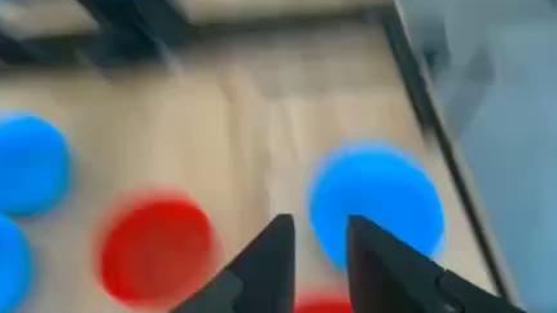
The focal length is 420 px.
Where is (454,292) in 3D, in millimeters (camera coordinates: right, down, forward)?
(28, 22, 65)

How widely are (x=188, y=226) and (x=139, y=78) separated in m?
0.293

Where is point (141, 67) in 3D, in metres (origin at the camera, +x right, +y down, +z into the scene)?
(-0.214, -0.139, 0.654)

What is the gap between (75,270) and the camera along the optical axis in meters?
0.494

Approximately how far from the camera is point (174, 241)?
0.506m

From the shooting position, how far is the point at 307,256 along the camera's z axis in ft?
1.568

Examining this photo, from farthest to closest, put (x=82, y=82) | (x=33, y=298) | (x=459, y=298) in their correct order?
(x=82, y=82), (x=33, y=298), (x=459, y=298)

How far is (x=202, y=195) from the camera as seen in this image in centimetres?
56.0

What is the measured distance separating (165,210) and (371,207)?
255 mm

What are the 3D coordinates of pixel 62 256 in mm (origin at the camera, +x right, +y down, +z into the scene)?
(-265, 124, 505)

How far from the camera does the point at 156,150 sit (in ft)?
1.983

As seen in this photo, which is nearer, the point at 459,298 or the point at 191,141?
the point at 459,298

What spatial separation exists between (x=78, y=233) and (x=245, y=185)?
8.77 inches

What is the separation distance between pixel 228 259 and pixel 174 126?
0.234 m

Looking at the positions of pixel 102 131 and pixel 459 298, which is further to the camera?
pixel 102 131

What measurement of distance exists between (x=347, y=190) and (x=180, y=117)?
29.4 cm

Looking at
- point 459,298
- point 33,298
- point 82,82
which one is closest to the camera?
point 459,298

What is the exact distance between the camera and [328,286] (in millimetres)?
454

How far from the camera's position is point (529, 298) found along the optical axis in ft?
4.148

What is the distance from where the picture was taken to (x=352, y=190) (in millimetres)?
490

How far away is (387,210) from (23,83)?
1.970ft

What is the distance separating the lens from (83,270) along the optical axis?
0.495 metres
